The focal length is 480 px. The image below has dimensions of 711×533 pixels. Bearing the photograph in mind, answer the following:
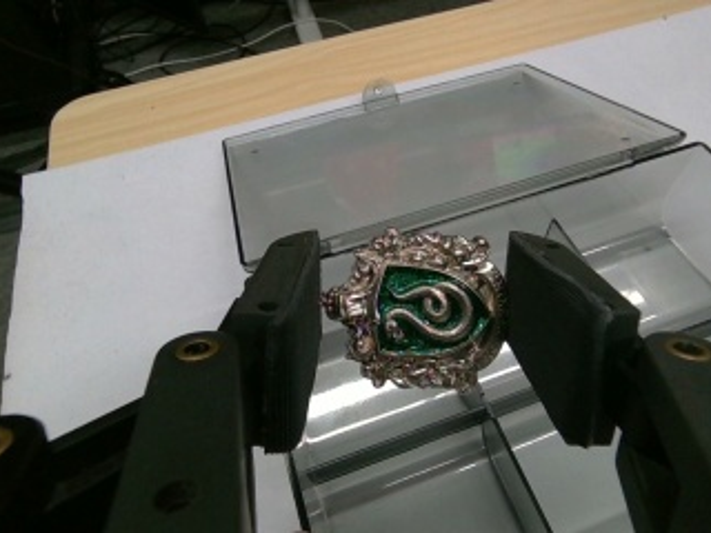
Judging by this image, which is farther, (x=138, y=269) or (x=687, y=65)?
(x=687, y=65)

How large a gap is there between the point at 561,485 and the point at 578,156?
12.5cm

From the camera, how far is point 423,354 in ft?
0.288

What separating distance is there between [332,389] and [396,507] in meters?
0.046

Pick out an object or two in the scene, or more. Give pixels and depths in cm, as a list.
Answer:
- open compartment box [687, 223]: 19.6 cm
- crest badge [423, 307]: 8.8 cm

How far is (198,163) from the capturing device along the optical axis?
10.19 inches

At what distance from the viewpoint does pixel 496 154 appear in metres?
0.226

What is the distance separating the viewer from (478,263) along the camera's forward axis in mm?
91

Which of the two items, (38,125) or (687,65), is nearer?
(687,65)

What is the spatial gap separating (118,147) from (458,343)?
282 mm

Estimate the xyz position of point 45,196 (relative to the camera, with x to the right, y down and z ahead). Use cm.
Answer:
(-15.7, -3.6, 25.2)

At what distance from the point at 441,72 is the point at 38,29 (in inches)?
48.85

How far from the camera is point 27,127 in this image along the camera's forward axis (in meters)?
1.246

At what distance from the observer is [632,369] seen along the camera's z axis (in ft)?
0.225

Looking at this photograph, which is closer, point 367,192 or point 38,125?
point 367,192

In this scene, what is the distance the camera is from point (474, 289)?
88 millimetres

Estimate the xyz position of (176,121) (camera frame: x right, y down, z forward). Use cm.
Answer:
(-11.3, -9.3, 31.2)

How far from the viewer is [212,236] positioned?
23.0cm
